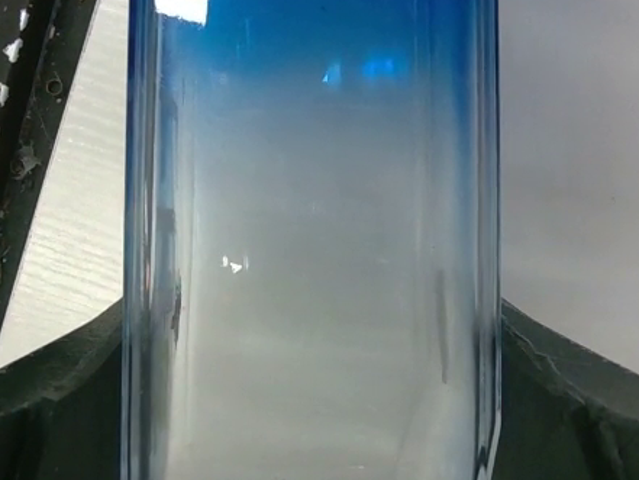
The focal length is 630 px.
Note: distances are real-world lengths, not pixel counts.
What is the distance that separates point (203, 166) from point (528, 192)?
6.86 inches

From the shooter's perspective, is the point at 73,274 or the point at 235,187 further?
the point at 73,274

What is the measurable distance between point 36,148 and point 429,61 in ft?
0.618

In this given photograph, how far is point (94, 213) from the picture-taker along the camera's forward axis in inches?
9.34

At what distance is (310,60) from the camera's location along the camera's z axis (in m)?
0.097

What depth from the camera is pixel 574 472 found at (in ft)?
0.243

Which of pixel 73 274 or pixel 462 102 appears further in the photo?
pixel 73 274

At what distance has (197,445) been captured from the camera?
10.0 centimetres

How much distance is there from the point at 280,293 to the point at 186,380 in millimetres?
21

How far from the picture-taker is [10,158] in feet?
0.781

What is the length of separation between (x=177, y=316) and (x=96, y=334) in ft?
0.048

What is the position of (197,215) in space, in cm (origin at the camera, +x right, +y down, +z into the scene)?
(-1.9, -0.4, 9.8)

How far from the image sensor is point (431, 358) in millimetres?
96

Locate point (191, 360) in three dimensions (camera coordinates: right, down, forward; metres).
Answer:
(-0.020, 0.019, 0.099)

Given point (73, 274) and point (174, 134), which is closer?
point (174, 134)

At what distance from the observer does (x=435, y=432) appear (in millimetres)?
97

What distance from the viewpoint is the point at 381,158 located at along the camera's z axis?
96 millimetres

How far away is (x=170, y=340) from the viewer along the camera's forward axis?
10.0cm

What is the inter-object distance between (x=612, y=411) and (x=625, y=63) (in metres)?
0.211

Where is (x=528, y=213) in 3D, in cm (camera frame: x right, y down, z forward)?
(8.1, -1.0, 24.1)

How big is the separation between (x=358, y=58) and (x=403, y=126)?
0.013 meters
